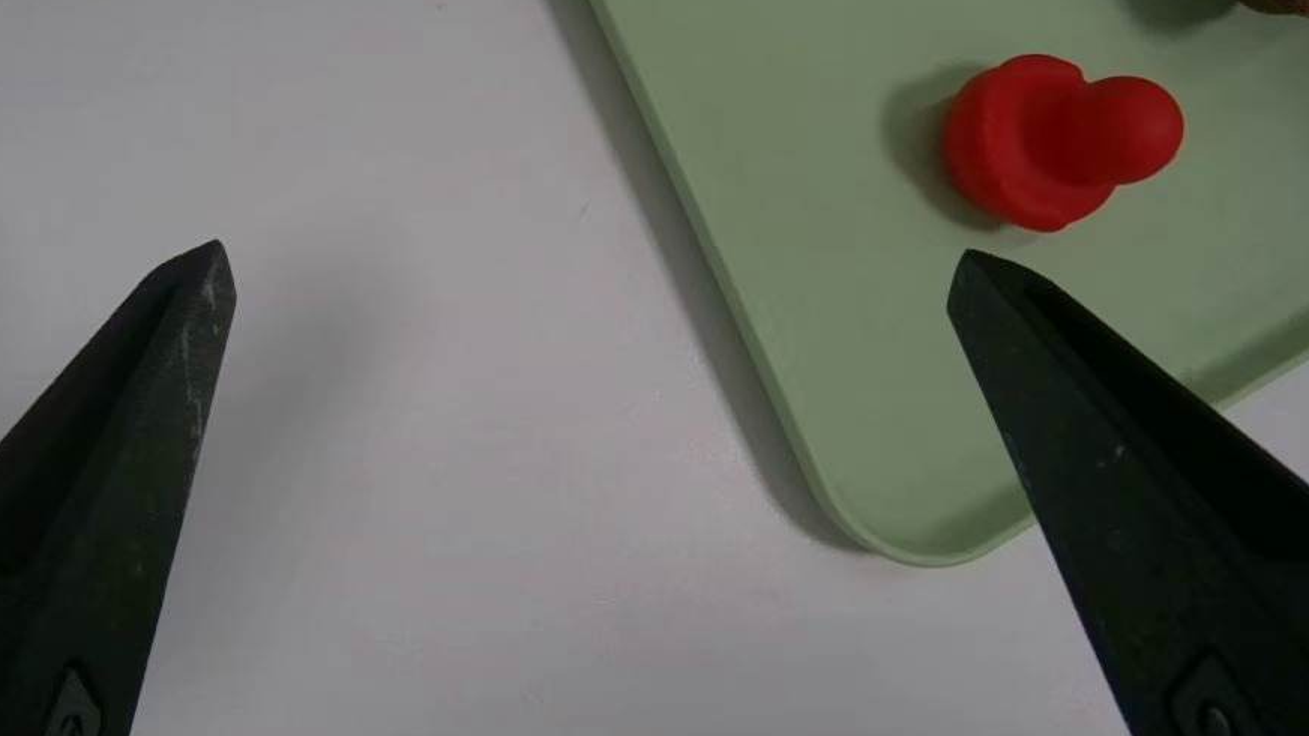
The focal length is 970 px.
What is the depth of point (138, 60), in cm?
22.4
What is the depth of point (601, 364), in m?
0.24
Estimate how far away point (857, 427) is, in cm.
24.7
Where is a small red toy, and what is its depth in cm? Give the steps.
Pixel: (1056, 135)
Endpoints: (1039, 230), (1078, 71)
Size in the image = √((1078 − 1039)² + (230 − 71)²) = 164 px
Physical size ≈ 4.2 cm
Depth = focal length × physical size / size in the image = 970 × 4.2 / 164 = 24.8 cm
